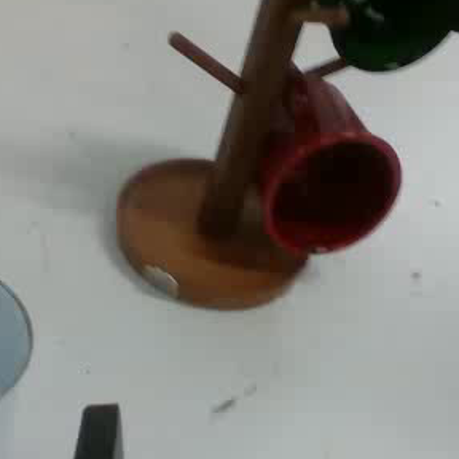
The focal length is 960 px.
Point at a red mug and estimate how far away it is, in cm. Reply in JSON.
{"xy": [332, 176], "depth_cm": 69.4}
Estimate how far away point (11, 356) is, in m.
0.513
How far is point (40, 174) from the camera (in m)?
0.731
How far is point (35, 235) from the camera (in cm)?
68.8
